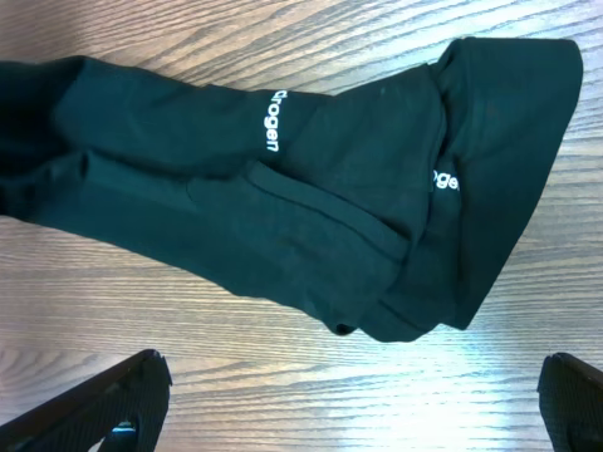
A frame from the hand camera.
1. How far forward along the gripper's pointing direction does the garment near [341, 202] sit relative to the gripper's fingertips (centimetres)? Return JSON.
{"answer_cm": 18.1}
